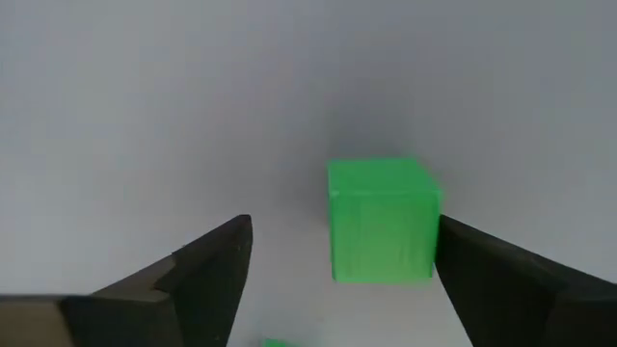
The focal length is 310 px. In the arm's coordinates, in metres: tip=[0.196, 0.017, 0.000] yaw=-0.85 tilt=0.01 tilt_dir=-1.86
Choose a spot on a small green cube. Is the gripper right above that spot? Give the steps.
Small green cube: pixel (381, 221)
Where the gripper would land: (339, 230)
Gap right in the picture ~ 0.010 m
Gap up in the picture ~ 0.014 m
Picture right, in the arm's axes = (cos(yaw), sin(yaw)) = (cos(-0.85), sin(-0.85)) = (0.660, -0.751)
Picture up, in the arm's axes = (-sin(yaw), cos(yaw)) = (0.751, 0.660)
Move = gap right * picture right + gap up * picture up = 0.010 * (0.660, -0.751) + 0.014 * (0.751, 0.660) = (0.017, 0.002) m
New position = tip + move = (0.196, 0.017) + (0.017, 0.002) = (0.213, 0.019) m
Length of the move = sqrt(0.017**2 + 0.002**2) = 0.017 m
Lined up (within 0.02 m)? 0.017 < 0.02, so yes
